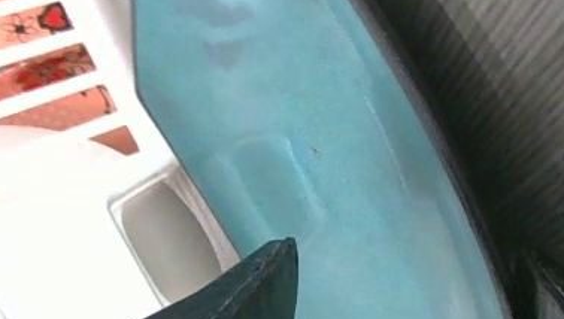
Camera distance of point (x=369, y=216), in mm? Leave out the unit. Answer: 170
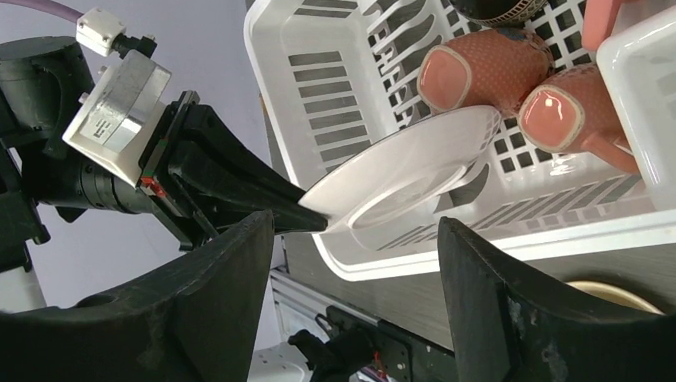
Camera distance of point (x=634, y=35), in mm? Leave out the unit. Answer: 228
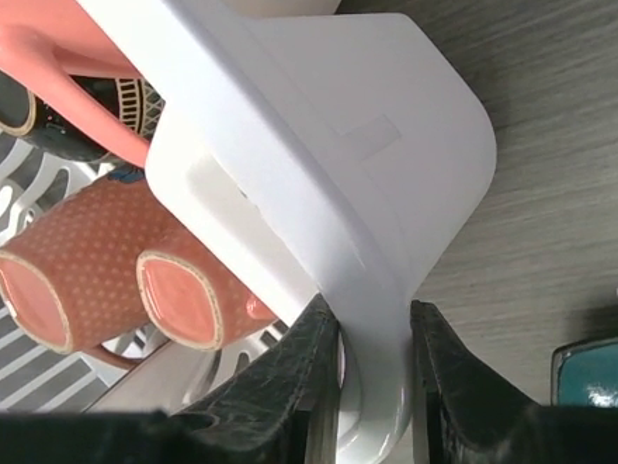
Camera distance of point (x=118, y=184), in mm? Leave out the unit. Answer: 305
